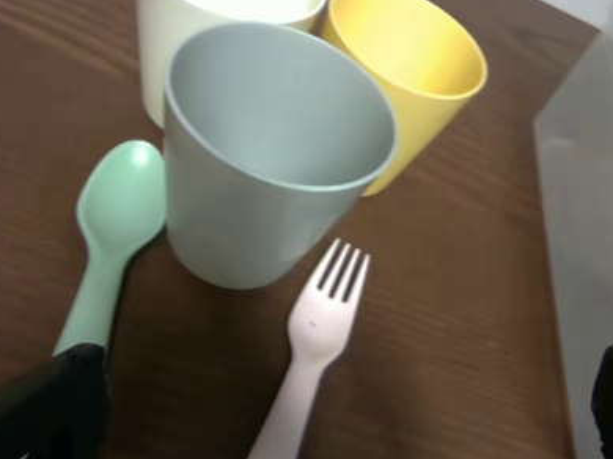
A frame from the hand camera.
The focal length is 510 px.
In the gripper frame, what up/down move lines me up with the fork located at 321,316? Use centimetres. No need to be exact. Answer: 7 cm down
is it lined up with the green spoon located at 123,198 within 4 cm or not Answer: no
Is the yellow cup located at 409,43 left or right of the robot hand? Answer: right
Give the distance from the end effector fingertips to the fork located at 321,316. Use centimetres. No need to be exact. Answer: 12 cm
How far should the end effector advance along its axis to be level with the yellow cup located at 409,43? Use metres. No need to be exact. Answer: 0.19 m
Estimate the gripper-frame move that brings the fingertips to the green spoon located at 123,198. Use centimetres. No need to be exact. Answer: 9 cm to the left, 2 cm down and 11 cm forward
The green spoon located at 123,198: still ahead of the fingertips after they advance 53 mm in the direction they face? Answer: yes
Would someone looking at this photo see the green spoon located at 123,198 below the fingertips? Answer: no
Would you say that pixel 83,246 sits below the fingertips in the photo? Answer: no
